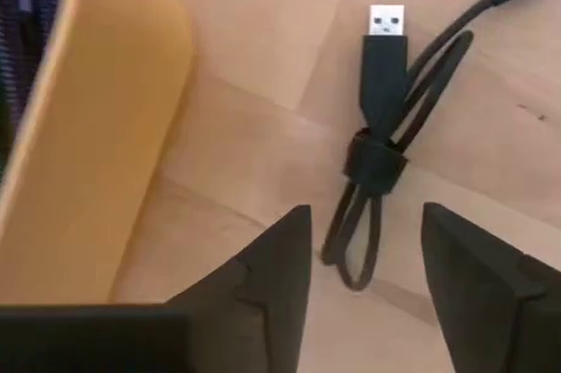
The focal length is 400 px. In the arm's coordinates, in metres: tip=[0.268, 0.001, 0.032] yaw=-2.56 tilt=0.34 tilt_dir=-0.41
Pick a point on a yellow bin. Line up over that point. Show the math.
Yellow bin: at (85, 112)
Going straight down, the gripper lands at: (379, 198)
Gap right in the picture ≈ -0.071 m
Gap up in the picture ≈ 0.029 m
Picture right, in the arm's axes = (cos(yaw), sin(yaw)) = (cos(-2.56), sin(-2.56)) = (-0.836, -0.549)
Picture up, in the arm's axes = (-sin(yaw), cos(yaw)) = (0.549, -0.836)
Move = gap right · picture right + gap up · picture up = -0.071 · (-0.836, -0.549) + 0.029 · (0.549, -0.836) = (0.075, 0.015) m
Goal = tip + move = (0.268, 0.001) + (0.075, 0.015) = (0.343, 0.016) m
Distance to move = √(0.075² + 0.015²) = 0.076 m
Lined up before the move (within 0.02 m)? 0.076 ≥ 0.02, so no
